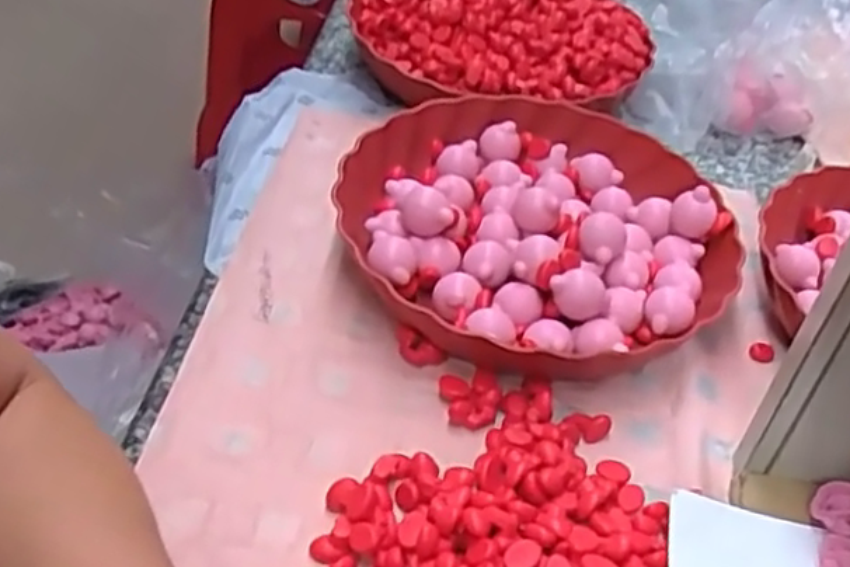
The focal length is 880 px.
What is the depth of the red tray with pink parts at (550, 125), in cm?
54.7
